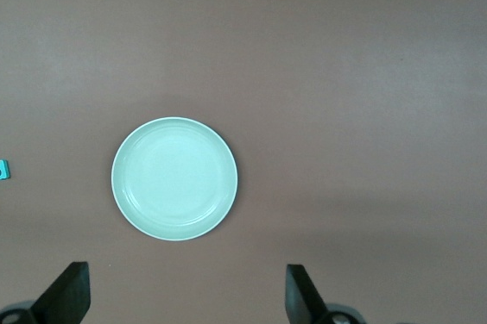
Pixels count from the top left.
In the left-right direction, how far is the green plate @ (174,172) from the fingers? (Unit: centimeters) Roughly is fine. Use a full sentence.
To line the gripper up with the green plate @ (174,172), it needs to move 5 centimeters left.
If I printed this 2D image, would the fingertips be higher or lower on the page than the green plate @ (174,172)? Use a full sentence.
In the 2D image, the fingertips appear lower than the green plate @ (174,172).
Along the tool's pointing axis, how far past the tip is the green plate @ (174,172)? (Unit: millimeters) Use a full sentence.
Projected onto the approach axis, the distance from the fingertips to the green plate @ (174,172) comes to 384 millimeters.
